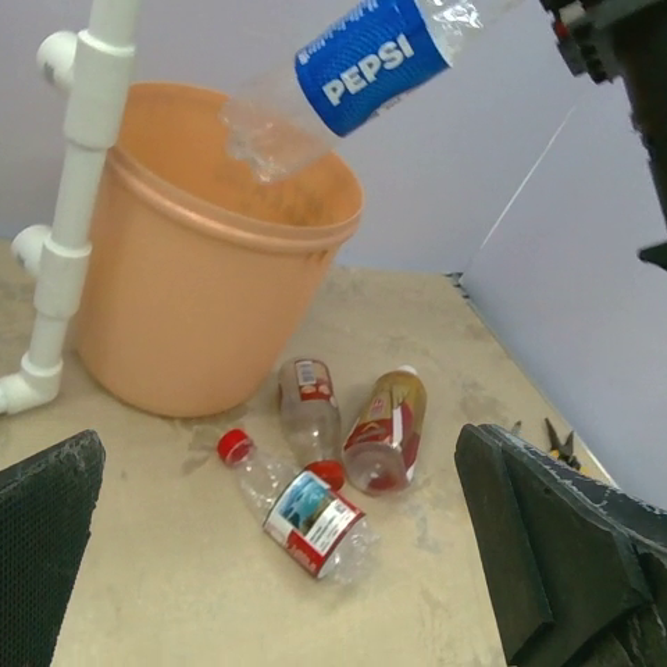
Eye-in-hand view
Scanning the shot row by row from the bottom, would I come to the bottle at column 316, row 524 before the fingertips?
yes
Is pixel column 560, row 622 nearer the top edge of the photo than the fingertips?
no
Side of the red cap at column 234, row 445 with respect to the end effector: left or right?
left
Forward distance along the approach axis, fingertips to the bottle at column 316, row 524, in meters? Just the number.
0.136
